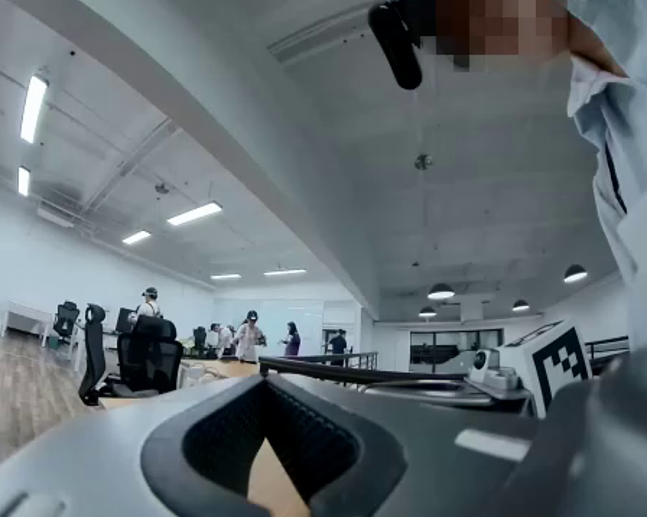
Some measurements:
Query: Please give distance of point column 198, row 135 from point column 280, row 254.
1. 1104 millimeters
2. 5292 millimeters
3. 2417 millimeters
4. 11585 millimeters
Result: 2
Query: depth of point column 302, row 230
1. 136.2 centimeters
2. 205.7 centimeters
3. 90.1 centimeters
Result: 2
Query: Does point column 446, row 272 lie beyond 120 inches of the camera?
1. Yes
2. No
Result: 1
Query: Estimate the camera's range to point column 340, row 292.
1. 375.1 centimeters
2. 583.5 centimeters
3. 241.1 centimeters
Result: 2
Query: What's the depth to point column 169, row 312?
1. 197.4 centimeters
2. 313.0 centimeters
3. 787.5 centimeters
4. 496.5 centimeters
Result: 4
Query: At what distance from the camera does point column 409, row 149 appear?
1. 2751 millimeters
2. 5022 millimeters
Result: 1
